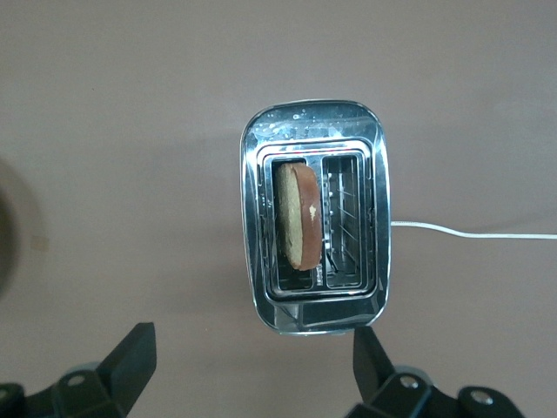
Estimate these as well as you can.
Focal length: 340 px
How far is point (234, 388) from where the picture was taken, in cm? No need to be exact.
57 centimeters.
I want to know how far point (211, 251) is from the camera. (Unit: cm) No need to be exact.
54 centimeters.
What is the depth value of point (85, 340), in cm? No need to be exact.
56 centimeters.
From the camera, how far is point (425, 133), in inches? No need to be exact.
21 inches.
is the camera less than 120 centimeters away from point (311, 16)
Yes.
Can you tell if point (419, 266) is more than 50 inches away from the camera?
No.
